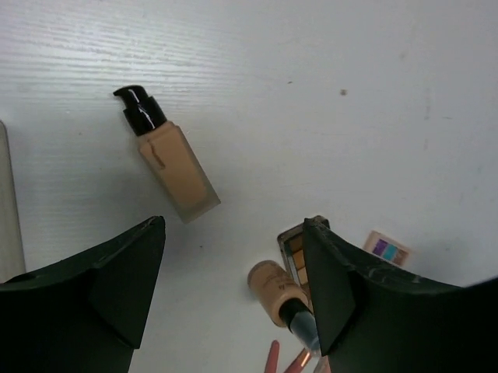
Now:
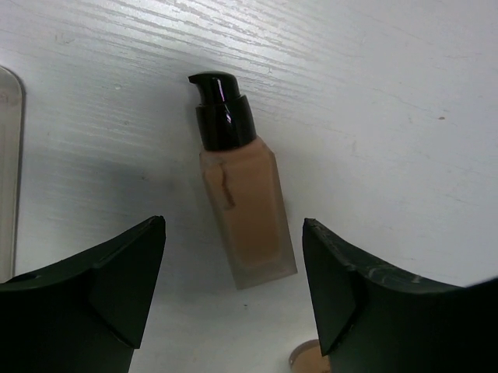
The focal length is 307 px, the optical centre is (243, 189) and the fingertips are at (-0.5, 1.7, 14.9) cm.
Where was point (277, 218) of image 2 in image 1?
[195, 169]
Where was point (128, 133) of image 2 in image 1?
[83, 140]
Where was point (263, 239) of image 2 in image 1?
[190, 184]
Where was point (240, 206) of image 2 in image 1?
[168, 165]
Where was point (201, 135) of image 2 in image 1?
[132, 127]
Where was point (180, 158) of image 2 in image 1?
[122, 148]
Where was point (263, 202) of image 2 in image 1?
[182, 159]
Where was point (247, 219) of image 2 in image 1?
[176, 172]
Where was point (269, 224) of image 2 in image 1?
[191, 173]
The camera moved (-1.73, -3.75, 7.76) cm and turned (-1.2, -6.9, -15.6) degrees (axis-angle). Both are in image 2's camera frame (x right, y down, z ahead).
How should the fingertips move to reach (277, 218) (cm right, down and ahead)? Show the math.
Match in image 1: (195, 169)
Lens distortion: small
Corrected for the turn = (195, 169) rotated by (1.2, 6.9, 15.6) degrees = (240, 156)
Disparity in y = 156 - 218 = -62 px
Pixels from centre = 156 - 189 = -33 px
Depth = (focal length * move down - pixels from centre * move ahead) / disparity = (307 * (-3.75) - (-33) * 7.76) / (-62) = (-1151.25 - (-256.08)) / (-62) = -895.17 / (-62) = 14.4 cm
Right of the camera = (x - centre x) * depth / focal length = (277 - 243) * 14.4 / 307 = 1.6 cm
Down from the camera = (y - centre y) * depth / focal length = (218 - 189) * 14.4 / 307 = 1.4 cm
Offset = (right, down, depth) - fingertips = (1.6, 1.4, 14.4) - (-0.5, 1.7, 14.9) = (2.1, -0.3, -0.5) cm
Is that point where the fingertips would close? maybe
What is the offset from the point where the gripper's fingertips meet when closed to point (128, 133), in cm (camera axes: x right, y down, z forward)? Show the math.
Match in image 1: (83, 140)
Lens distortion: small
Corrected for the turn = (83, 140) rotated by (1.2, 6.9, 15.6) degrees = (145, 101)
Disparity in y = 101 - 133 = -32 px
Pixels from centre = 101 - 189 = -88 px
Depth = (focal length * move down - pixels from centre * move ahead) / disparity = (307 * (-3.75) - (-88) * 7.76) / (-32) = (-1151.25 - (-682.88)) / (-32) = -468.37 / (-32) = 14.6 cm
Right of the camera = (x - centre x) * depth / focal length = (128 - 243) * 14.6 / 307 = -5.5 cm
Down from the camera = (y - centre y) * depth / focal length = (133 - 189) * 14.6 / 307 = -2.7 cm
Offset = (right, down, depth) - fingertips = (-5.5, -2.7, 14.6) - (-0.5, 1.7, 14.9) = (-5.0, -4.4, -0.3) cm
Is that point where the fingertips would close? no
